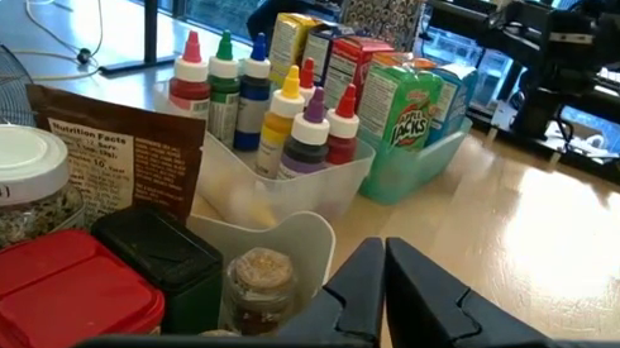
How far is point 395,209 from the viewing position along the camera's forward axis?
41.0 cm

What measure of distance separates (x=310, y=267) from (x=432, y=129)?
0.280m

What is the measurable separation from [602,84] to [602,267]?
81.8cm

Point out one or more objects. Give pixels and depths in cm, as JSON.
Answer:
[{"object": "red-lidded container", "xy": [48, 287], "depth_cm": 15.3}]

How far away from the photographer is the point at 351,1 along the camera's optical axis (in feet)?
1.925

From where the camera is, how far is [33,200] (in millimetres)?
176

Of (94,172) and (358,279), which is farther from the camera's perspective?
(94,172)

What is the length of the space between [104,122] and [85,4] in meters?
4.434

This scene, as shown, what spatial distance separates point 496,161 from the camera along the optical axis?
584 millimetres

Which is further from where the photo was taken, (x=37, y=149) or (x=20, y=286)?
(x=37, y=149)

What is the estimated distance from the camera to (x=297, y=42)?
49.2 centimetres

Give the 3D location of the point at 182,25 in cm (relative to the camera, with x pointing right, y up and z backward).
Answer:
(-118.1, 138.4, -396.1)

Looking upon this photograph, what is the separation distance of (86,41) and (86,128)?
3421 millimetres

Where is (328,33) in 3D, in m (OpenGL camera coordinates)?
(0.022, 0.160, -0.471)

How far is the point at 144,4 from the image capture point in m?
2.817

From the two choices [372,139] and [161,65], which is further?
[161,65]

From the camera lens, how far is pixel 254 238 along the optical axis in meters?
0.232

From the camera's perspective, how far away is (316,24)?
49.1cm
